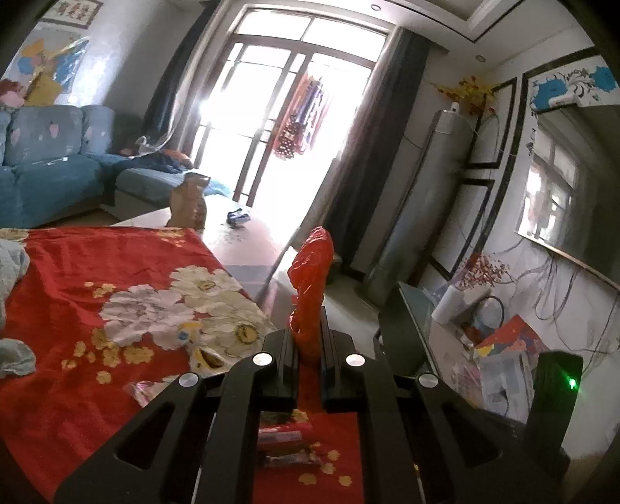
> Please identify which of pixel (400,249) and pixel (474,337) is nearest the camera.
pixel (474,337)
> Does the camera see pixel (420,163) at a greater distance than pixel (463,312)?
Yes
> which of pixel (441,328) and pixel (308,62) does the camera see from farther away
pixel (308,62)
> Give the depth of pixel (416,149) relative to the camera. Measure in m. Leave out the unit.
1.8
